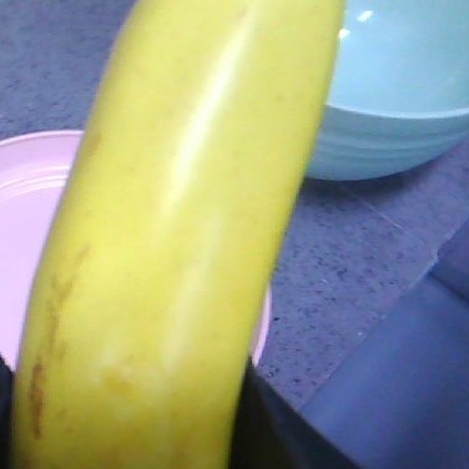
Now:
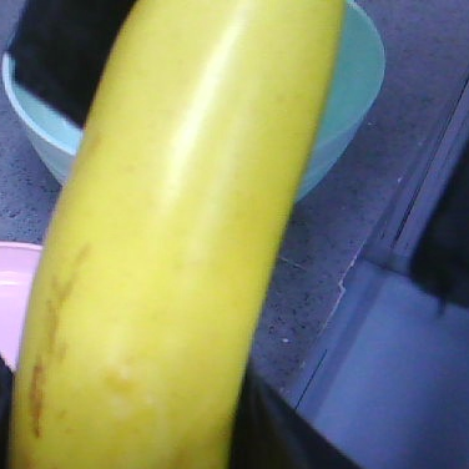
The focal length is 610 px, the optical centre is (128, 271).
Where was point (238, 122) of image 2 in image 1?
moved
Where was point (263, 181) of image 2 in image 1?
moved
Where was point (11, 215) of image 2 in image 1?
hidden
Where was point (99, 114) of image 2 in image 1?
moved
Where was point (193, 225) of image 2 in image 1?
moved
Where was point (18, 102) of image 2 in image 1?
hidden
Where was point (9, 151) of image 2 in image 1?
hidden
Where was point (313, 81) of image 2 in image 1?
moved
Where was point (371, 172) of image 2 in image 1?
out of view
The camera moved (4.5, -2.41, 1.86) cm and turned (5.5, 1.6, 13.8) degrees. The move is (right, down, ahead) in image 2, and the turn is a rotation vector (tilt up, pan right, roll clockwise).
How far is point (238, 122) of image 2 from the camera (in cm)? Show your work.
Match in image 1: it moved, so can't triangulate
Depth ≈ 8.8 cm
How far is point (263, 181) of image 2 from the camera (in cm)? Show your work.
Match in image 1: it moved, so can't triangulate
Depth ≈ 9.1 cm
